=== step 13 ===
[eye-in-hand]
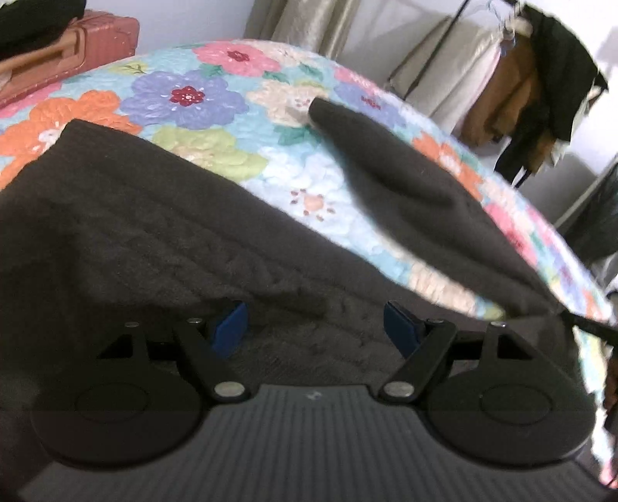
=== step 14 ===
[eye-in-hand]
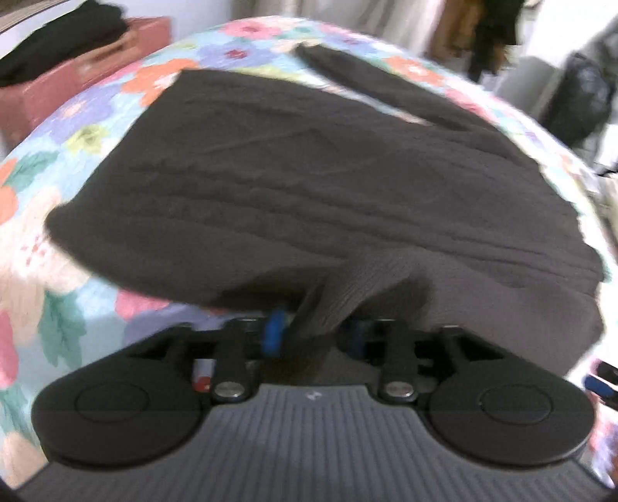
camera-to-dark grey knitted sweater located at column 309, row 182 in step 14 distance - 0.271 m
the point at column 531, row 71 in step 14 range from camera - 0.944 m
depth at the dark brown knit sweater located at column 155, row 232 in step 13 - 0.164 m
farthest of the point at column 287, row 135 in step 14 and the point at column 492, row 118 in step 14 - the point at column 492, row 118 in step 14
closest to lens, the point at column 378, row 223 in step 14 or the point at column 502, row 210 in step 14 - the point at column 378, row 223 in step 14
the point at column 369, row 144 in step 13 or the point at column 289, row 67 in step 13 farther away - the point at column 289, row 67 in step 13
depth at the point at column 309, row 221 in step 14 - 0.247 m
